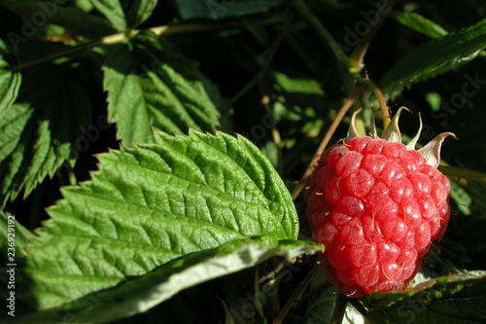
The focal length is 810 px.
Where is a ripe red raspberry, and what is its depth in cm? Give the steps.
Position in the image: (377, 208)
Edge pixels: (354, 296), (400, 109)
Apparent size = √((400 − 354)² + (296 − 109)²) = 193 px
Actual size ≈ 2.7 cm
Depth = focal length × actual size ÷ apparent size = 810 × 2.7 ÷ 193 = 11.3 cm
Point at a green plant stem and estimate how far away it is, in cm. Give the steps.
Position in the image: (134, 32)
Edge pixels: (16, 65), (284, 17)
Apparent size = √((284 − 16)² + (65 − 17)²) = 272 px
Actual size ≈ 5.3 cm
Depth = focal length × actual size ÷ apparent size = 810 × 5.3 ÷ 272 = 15.8 cm
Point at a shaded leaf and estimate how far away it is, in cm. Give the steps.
Position in the image: (173, 280)
Edge pixels: (18, 321), (319, 245)
Apparent size = √((319 − 18)² + (321 − 245)²) = 310 px
Actual size ≈ 3.8 cm
Depth = focal length × actual size ÷ apparent size = 810 × 3.8 ÷ 310 = 9.9 cm
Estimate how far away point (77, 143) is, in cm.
14.4
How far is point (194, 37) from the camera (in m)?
0.172
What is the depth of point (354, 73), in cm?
14.4
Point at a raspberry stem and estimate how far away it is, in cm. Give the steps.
Position in the image: (326, 140)
Edge pixels: (292, 198), (358, 88)
Apparent size = √((358 − 292)² + (198 − 88)²) = 128 px
Actual size ≈ 2.2 cm
Depth = focal length × actual size ÷ apparent size = 810 × 2.2 ÷ 128 = 13.9 cm
